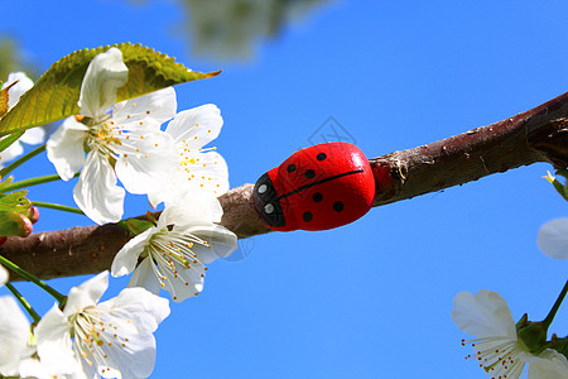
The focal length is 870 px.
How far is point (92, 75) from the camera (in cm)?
14.6
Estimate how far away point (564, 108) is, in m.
0.167
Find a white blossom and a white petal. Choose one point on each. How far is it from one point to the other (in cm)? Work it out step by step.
White blossom: pixel (114, 140), depth ≈ 15.9 cm
White petal: pixel (99, 191), depth ≈ 15.8 cm
Offset across the image ≈ 1.0 cm
Depth offset = 15.9 − 15.8 = 0.1 cm
Total distance = √(offset across the image² + depth offset²) = √(1.0² + 0.1²) = 1.0 cm
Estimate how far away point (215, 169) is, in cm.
17.7
